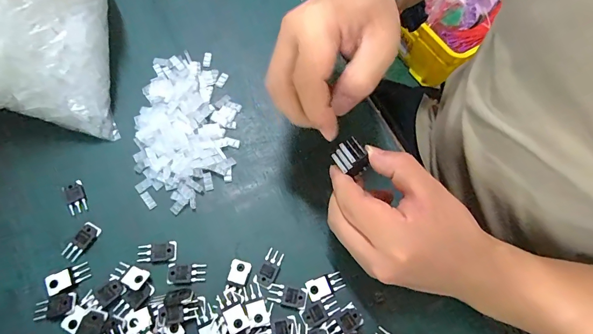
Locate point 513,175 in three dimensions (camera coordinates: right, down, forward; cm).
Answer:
(20.1, 0.8, 31.9)

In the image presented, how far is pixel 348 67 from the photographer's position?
23.8 centimetres

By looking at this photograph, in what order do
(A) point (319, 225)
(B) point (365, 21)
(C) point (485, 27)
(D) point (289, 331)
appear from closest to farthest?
(B) point (365, 21) < (D) point (289, 331) < (A) point (319, 225) < (C) point (485, 27)

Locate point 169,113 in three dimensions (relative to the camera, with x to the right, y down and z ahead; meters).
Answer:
(-0.120, -0.050, 0.324)

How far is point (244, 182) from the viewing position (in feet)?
1.021

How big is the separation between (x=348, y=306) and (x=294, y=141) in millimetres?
151

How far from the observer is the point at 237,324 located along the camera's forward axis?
25.1 centimetres

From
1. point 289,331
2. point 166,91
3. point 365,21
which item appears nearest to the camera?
point 365,21

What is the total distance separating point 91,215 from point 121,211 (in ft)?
0.078

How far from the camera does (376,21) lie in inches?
9.05

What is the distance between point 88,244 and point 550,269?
355mm

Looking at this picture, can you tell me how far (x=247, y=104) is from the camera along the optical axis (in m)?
0.346

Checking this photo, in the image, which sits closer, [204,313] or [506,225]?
[204,313]

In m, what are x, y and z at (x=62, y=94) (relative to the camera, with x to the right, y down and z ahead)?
(-0.202, -0.062, 0.297)

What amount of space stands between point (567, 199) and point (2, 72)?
1.563ft

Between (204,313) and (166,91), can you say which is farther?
(166,91)

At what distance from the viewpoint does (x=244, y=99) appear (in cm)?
34.8

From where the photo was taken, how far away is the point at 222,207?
30.2cm

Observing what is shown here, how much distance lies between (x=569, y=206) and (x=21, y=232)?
460mm

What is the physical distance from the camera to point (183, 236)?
290 millimetres

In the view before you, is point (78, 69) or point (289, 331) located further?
point (78, 69)

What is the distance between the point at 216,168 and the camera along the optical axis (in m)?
0.311

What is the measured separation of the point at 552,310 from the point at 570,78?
6.25 inches
